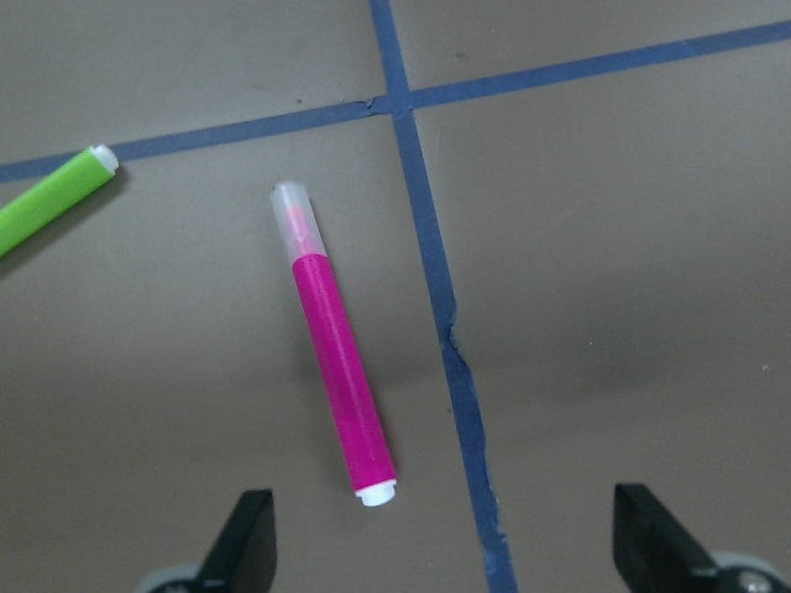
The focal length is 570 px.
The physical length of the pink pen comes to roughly 13.8 centimetres.
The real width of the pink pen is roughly 1.6 centimetres.
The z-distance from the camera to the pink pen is 21.0 centimetres.
